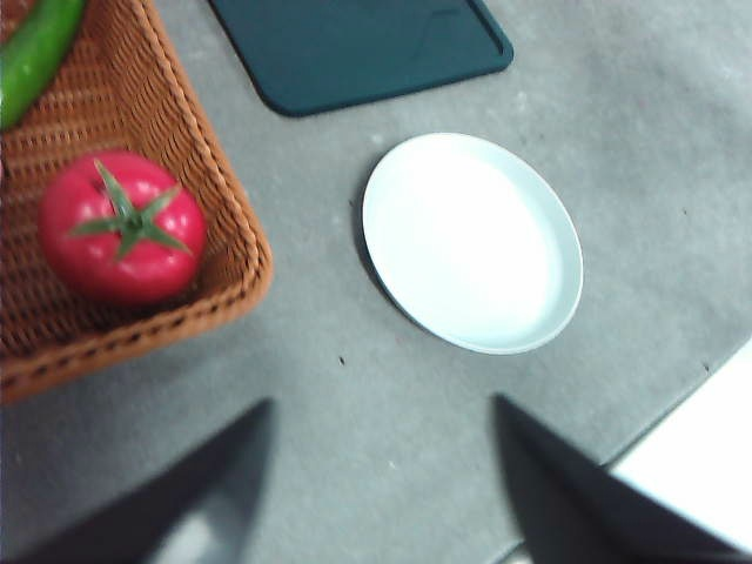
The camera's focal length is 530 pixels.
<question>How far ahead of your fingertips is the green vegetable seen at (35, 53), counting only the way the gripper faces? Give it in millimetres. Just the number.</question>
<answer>246</answer>
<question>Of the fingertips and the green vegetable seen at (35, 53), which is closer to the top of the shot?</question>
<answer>the green vegetable seen at (35, 53)</answer>
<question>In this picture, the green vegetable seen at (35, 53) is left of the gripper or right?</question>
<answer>left</answer>
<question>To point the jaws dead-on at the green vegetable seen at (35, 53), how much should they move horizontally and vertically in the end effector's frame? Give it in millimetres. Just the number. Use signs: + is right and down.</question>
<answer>(-212, -88)</answer>
